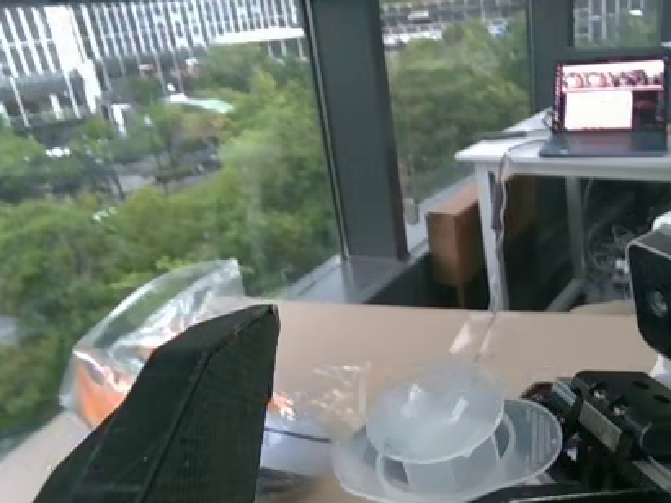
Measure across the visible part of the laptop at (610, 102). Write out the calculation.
True size: about 26.7 cm
Endpoints: (555, 102), (668, 102)
Size in the image = 668 - 555 = 113 px
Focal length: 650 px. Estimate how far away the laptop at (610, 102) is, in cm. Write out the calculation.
Depth = focal length * true size / size in the image = 650 * 26.7 / 113 = 153.6 cm
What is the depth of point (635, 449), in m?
0.193
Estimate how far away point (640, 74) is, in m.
1.537
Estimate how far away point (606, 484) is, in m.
0.195
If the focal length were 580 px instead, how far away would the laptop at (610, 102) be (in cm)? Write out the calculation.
Depth = focal length * true size / size in the image = 580 * 26.7 / 113 = 137.0 cm
